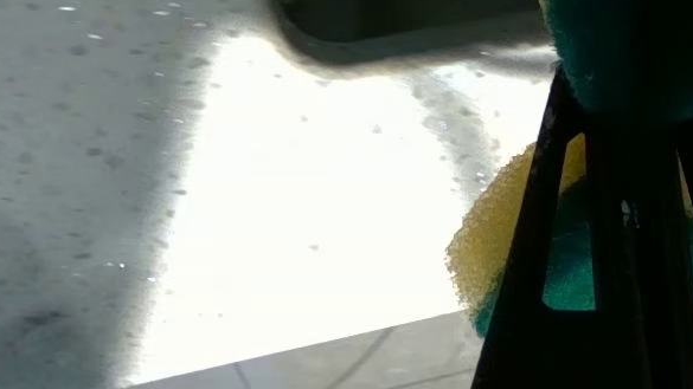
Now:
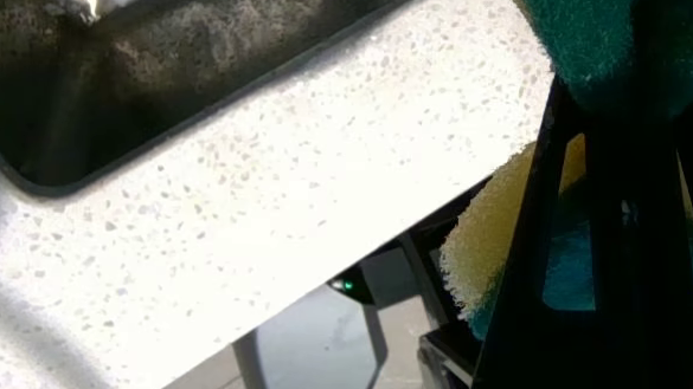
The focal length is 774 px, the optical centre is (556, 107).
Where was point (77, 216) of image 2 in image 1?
[342, 100]
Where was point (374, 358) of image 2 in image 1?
hidden
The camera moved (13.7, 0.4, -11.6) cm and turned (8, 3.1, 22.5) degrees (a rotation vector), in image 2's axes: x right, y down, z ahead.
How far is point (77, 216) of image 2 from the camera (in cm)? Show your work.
Same point in image 1: (342, 100)
Lens distortion: small
Without the rotation = (342, 100) rotated by (-8, -3.1, -22.5) degrees = (329, 301)
Parallax in x = 329 - 77 = 252 px
Pixels from centre = 329 - 556 = -227 px
Depth = (focal length * move right - pixels from centre * move ahead) / parallax = (774 * 13.7 - (-227) * (-11.6)) / 252 = (10603.8 - 2633.2) / 252 = 7970.6 / 252 = 31.6 cm
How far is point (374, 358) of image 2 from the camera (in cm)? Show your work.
Same point in image 1: hidden, so can't triangulate
Depth by eye: about 109.9 cm
